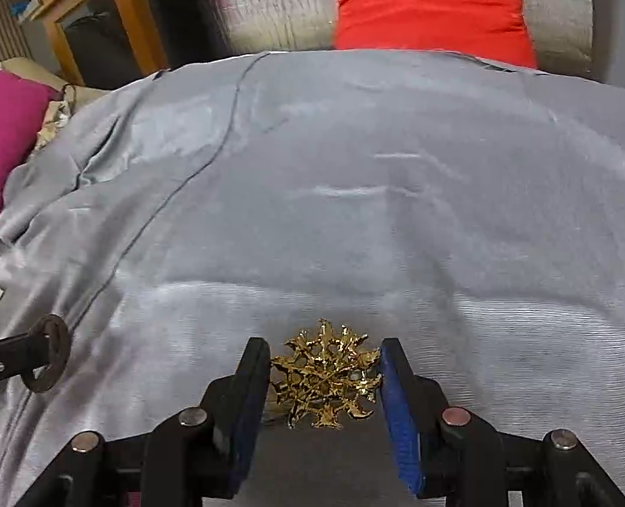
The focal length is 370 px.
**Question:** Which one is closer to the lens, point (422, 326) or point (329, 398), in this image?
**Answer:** point (329, 398)

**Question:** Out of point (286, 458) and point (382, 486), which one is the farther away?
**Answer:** point (286, 458)

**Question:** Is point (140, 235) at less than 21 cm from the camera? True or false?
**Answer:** false

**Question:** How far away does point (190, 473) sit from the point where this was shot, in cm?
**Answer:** 6 cm

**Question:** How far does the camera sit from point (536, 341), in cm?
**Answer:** 17 cm

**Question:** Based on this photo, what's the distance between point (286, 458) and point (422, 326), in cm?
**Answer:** 10 cm

